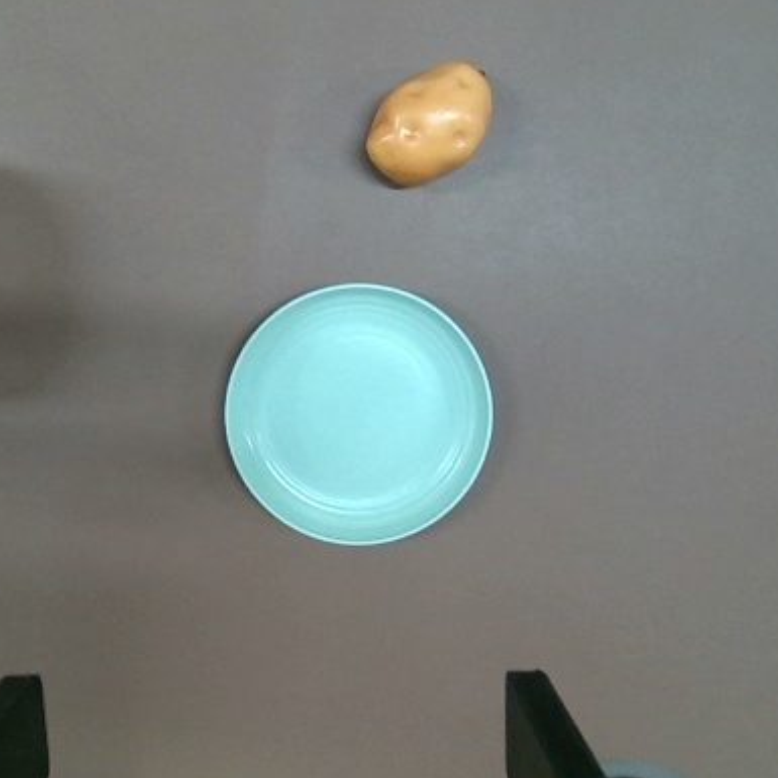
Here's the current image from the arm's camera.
Depth to the plate, please.
Options: 52 inches | 35 inches | 23 inches
23 inches
Is the plate's width bigger than 3 inches?
Options: Yes | No
Yes
